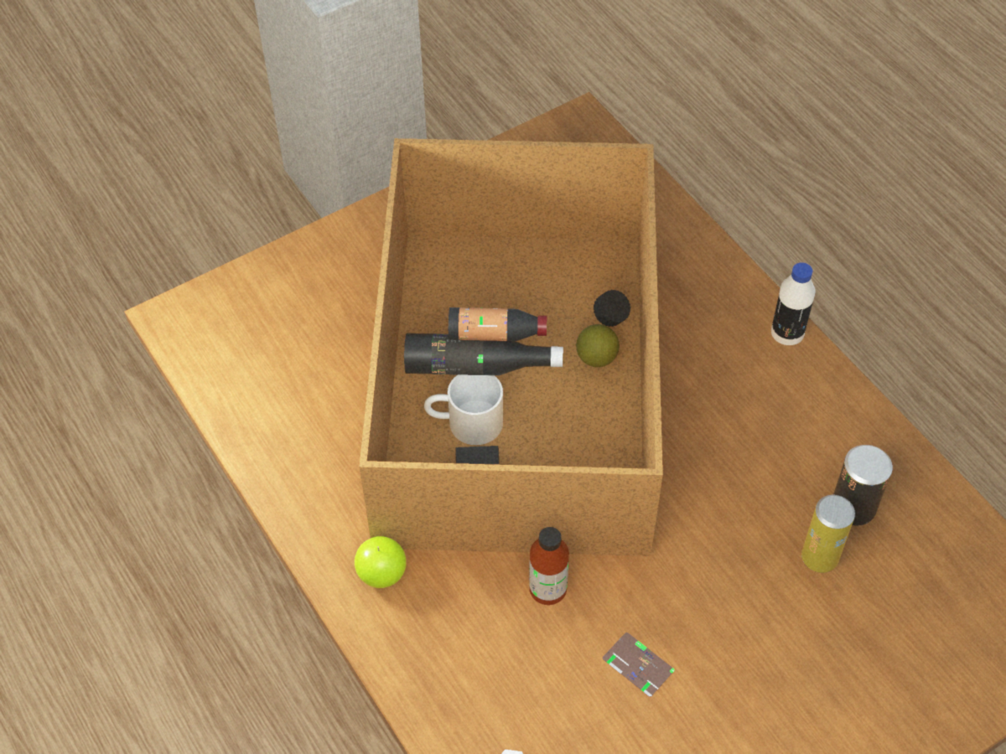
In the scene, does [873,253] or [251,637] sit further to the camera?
[873,253]

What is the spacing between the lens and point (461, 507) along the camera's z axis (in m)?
2.088

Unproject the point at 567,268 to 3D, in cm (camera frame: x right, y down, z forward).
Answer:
(10.6, -17.7, 248.7)

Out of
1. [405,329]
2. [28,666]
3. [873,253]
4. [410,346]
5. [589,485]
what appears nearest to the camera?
[589,485]

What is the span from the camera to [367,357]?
238.9cm

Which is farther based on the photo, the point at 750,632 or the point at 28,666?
the point at 28,666

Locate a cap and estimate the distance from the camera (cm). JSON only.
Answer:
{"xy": [611, 307], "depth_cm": 233.2}

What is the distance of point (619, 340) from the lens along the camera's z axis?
7.878 ft

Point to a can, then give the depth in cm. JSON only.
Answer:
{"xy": [864, 481], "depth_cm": 211.1}

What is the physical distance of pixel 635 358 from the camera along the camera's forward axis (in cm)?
238.1

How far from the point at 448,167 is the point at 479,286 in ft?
0.665

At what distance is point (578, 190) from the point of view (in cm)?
242.8

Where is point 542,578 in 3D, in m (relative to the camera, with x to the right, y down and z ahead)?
(0.054, 0.275, 2.075)

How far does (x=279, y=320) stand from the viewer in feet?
7.981

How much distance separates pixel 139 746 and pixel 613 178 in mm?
1427

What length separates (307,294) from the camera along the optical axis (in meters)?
2.463

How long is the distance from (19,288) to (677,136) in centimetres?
163.9

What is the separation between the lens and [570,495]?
6.733ft

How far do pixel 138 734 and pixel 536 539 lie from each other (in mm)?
1215
